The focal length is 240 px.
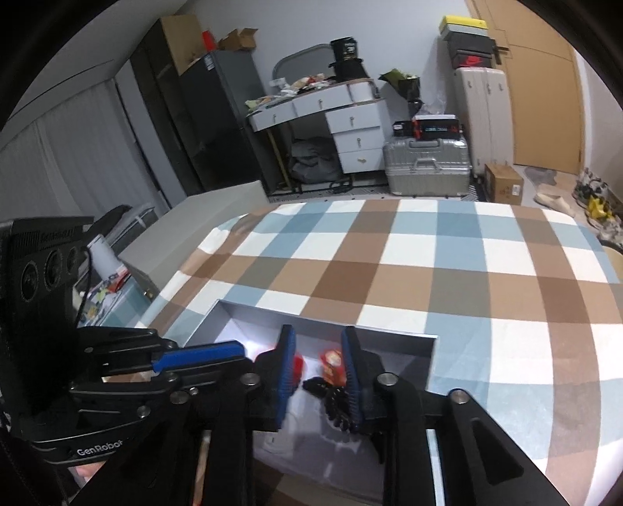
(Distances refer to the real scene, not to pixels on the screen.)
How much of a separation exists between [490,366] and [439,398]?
125mm

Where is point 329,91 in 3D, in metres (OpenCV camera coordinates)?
(0.071, -1.101, 1.177)

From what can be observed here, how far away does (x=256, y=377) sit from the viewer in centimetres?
7.7

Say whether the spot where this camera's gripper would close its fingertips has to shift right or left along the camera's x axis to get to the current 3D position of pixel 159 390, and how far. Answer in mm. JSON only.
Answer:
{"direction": "left", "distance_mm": 73}

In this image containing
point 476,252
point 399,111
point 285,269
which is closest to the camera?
point 476,252

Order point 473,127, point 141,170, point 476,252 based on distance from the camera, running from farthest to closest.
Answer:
point 141,170 > point 473,127 > point 476,252

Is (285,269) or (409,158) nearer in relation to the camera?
(285,269)

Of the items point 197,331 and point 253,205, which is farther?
point 253,205

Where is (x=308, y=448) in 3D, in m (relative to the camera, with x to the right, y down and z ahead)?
(-0.007, 0.130, 0.140)

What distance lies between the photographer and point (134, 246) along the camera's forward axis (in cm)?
56.4

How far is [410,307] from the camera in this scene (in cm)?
21.4

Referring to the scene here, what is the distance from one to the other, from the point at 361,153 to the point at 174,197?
2439 mm

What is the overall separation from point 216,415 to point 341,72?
1686mm

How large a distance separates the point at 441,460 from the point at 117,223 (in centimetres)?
239.9

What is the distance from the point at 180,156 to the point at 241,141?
1008 millimetres

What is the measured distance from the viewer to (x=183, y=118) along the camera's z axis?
169.5 centimetres

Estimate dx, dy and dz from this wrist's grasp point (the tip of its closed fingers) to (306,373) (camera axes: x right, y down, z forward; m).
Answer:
(-0.011, 0.050, 0.061)

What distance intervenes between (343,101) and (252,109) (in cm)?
78.0

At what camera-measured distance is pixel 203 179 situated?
7.148 feet

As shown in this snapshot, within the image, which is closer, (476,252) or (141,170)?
(476,252)

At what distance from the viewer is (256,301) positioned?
11.25 inches

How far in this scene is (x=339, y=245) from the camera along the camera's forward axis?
325 millimetres

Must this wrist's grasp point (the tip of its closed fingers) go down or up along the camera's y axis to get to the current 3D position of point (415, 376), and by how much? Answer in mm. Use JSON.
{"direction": "down", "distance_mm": 36}

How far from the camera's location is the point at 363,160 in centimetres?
145.7

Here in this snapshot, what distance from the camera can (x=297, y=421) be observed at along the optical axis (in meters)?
0.159

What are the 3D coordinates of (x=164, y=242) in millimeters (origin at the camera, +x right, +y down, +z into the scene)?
(-344, -63, 457)

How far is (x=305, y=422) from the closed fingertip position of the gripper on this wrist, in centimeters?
8.5
